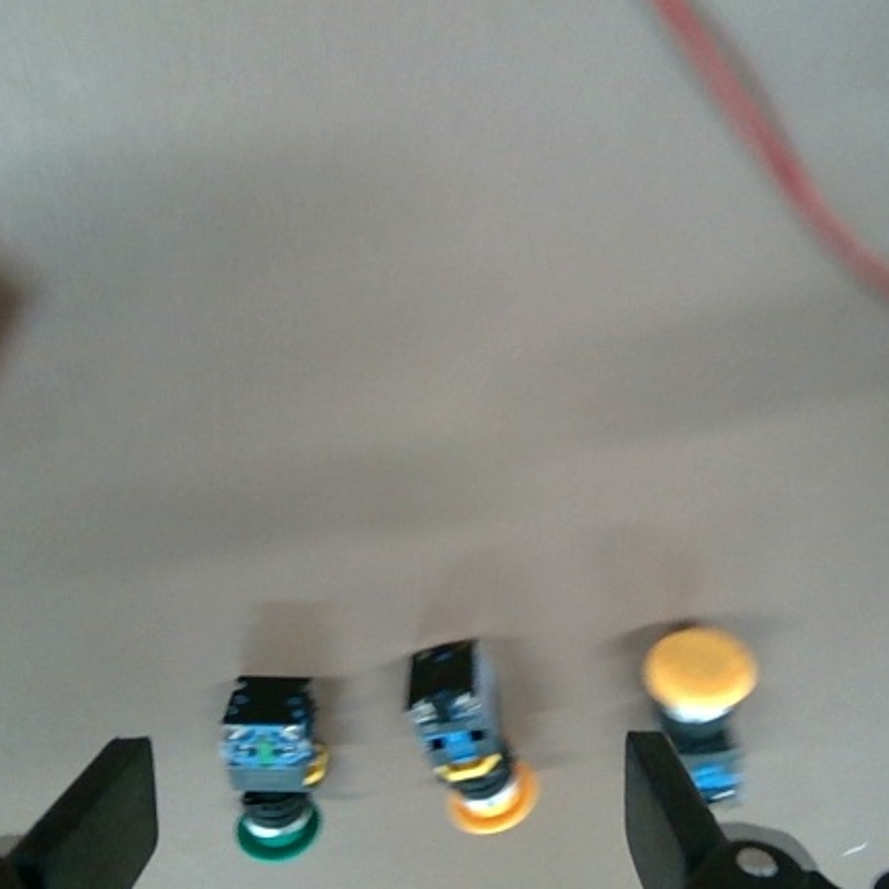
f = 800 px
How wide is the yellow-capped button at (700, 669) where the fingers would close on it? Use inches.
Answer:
That'd be about 1.6 inches.
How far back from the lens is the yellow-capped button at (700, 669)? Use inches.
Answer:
I'd estimate 12.1 inches.
